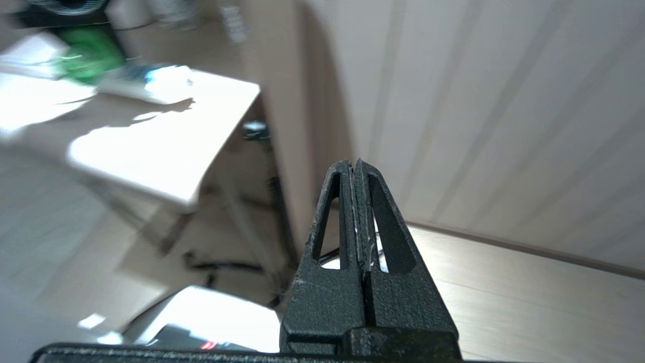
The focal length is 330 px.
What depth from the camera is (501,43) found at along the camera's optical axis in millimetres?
506

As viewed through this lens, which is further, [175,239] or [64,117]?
[175,239]

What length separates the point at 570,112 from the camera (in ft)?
1.842

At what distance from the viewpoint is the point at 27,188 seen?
4.423 ft

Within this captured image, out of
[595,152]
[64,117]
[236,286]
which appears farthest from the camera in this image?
[236,286]

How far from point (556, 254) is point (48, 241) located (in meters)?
1.758

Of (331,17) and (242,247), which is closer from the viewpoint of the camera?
(331,17)

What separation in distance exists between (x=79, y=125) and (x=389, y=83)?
0.533 metres

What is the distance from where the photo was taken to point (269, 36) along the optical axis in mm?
444

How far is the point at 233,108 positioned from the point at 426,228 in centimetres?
81.2

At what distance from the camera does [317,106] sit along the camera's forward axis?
2.486 ft

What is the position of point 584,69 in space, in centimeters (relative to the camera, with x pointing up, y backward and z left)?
(17.4, -49.6, -40.2)

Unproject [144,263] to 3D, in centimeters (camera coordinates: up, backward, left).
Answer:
(-28.4, -113.4, 62.8)

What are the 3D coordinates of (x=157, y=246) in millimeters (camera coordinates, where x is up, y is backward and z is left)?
(-229, -1162, 597)

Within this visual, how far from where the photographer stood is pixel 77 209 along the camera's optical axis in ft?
4.170

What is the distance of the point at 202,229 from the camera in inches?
46.40

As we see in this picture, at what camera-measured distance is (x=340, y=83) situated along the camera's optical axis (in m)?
0.678

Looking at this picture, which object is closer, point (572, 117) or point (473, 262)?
point (572, 117)

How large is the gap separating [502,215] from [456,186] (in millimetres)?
169

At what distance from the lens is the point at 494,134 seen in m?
0.655

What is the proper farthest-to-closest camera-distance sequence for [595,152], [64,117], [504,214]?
[504,214]
[595,152]
[64,117]

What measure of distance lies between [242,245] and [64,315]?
2.036 feet

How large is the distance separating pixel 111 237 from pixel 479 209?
1.261 meters
